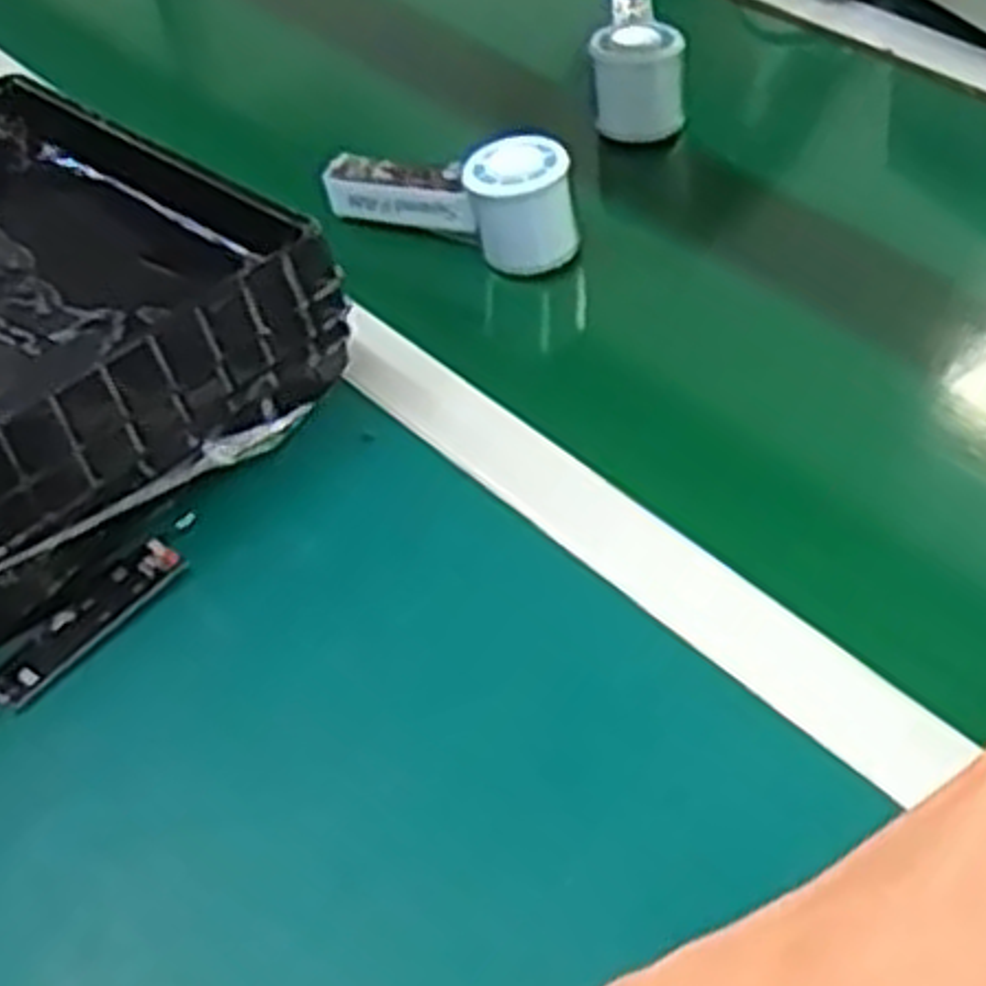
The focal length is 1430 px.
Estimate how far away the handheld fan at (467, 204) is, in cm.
80.3
